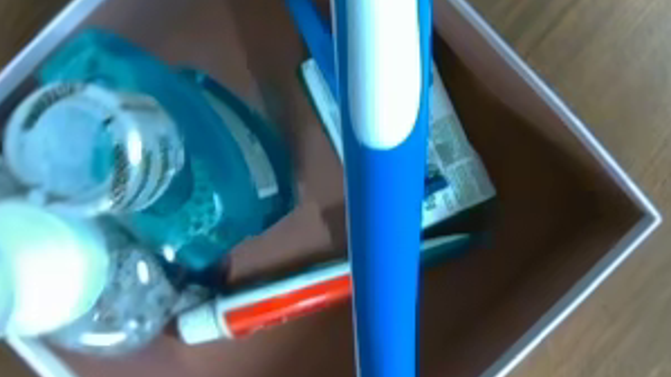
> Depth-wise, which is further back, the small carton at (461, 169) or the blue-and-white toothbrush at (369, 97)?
small carton
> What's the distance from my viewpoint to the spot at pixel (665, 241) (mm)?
326
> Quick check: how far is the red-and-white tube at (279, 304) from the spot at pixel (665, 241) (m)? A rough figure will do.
0.18
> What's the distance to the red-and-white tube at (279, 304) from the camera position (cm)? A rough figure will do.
32
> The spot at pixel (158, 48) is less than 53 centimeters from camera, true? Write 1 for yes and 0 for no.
1
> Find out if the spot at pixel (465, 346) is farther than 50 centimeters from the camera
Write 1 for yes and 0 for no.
0
